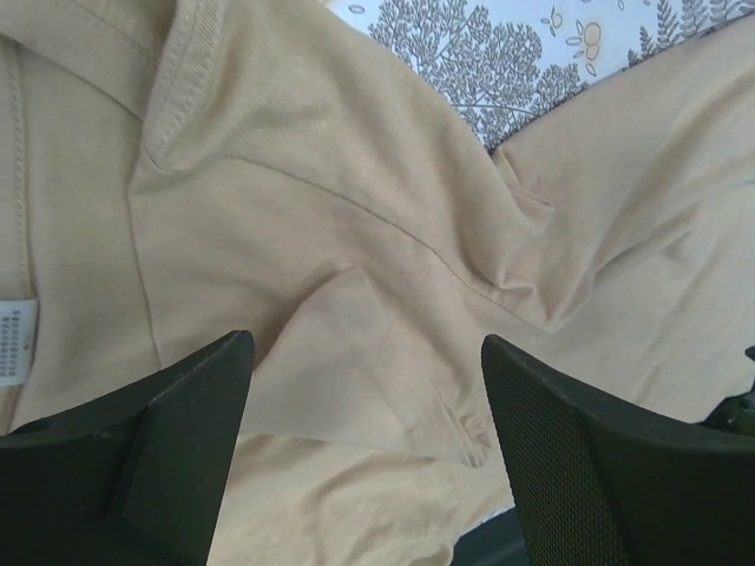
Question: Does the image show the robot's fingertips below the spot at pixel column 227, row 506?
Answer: No.

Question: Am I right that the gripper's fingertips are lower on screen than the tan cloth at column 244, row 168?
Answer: Yes.

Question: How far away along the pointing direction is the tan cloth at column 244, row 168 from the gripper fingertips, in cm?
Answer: 5 centimeters.

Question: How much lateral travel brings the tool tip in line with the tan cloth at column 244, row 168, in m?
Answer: Left by 0.04 meters.

